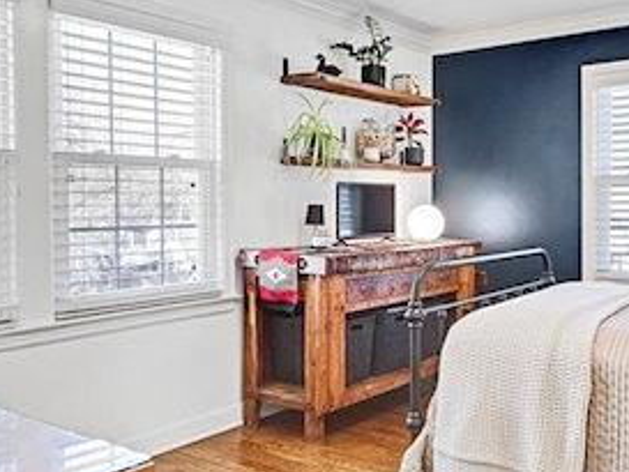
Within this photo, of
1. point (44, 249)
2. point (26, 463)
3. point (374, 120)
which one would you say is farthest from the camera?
point (374, 120)

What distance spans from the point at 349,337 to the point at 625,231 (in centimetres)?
195

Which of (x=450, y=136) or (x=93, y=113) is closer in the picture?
(x=93, y=113)

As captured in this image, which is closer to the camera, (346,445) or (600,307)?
(600,307)

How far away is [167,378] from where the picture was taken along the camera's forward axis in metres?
3.67

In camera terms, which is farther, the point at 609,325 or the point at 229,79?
the point at 229,79

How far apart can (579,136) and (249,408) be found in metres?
2.67

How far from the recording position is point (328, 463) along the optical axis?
336 centimetres

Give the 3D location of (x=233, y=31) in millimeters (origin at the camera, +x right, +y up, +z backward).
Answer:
(-409, 1105, -3895)

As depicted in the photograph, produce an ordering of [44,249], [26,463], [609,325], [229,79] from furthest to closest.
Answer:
[229,79] → [44,249] → [609,325] → [26,463]

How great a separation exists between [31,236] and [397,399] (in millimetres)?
2330

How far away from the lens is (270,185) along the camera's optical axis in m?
4.13

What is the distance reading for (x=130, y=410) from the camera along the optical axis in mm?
3520

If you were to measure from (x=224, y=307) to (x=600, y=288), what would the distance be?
195 centimetres

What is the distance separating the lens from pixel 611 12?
4.24 m

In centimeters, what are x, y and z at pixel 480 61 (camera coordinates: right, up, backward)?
(121, 128, -499)

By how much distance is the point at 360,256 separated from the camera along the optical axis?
3.81 m

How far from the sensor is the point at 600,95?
14.4ft

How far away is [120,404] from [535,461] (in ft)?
6.42

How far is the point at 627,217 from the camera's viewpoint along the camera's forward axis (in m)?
4.29

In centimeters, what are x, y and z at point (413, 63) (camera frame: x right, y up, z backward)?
(75, 128, -515)

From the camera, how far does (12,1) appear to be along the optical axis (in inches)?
120

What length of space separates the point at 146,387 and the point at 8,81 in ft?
4.91
